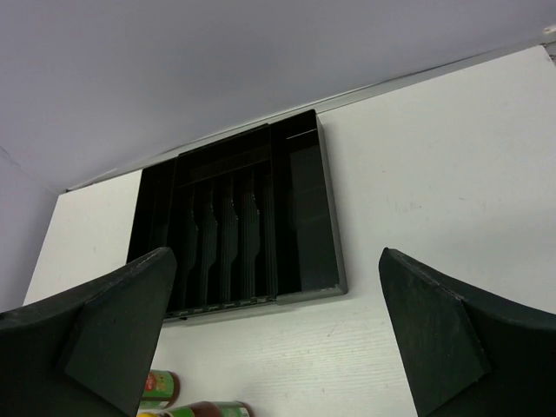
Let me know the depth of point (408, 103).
Around 58.9 centimeters.

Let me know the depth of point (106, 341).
Around 9.3 centimeters.

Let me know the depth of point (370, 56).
Around 60.5 centimeters.

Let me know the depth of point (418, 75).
Around 62.0 centimeters.

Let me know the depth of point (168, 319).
Around 53.7 centimeters.

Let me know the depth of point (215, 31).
Around 55.7 centimeters.

